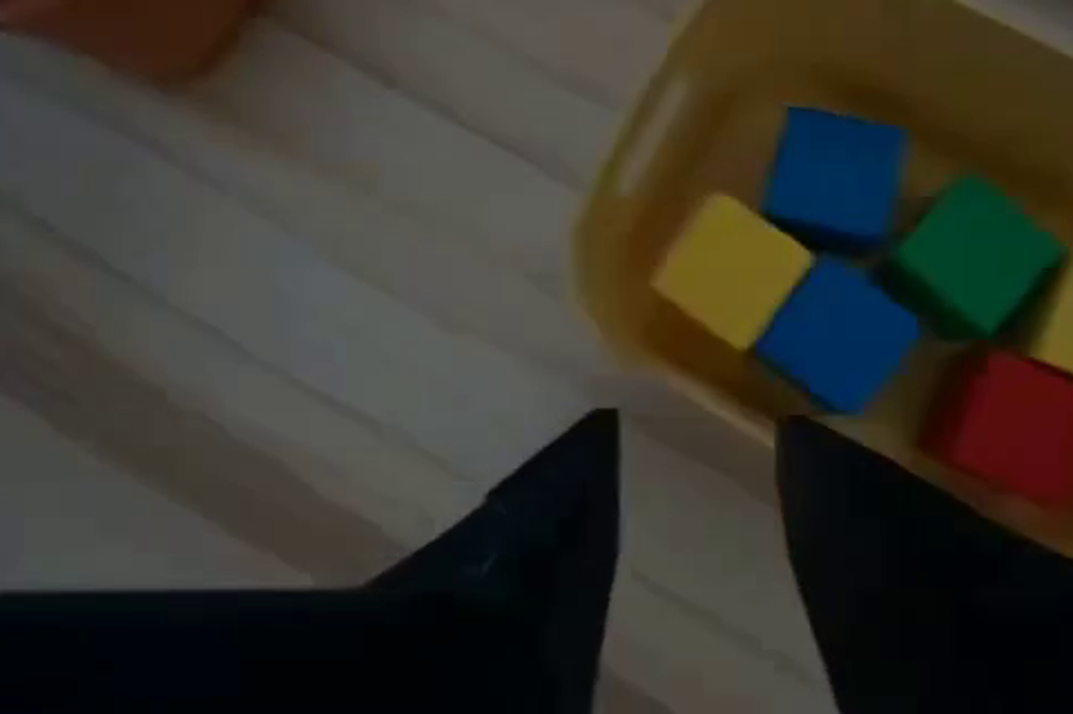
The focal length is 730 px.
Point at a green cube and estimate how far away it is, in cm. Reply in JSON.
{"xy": [971, 264], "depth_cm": 17.9}
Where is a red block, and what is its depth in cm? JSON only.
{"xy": [1020, 416], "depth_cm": 17.4}
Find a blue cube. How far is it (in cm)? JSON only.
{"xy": [837, 342], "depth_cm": 17.9}
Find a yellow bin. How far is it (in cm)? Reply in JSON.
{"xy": [817, 32], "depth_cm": 18.1}
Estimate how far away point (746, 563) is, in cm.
20.7
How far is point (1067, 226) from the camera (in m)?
0.195
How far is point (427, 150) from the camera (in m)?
0.227
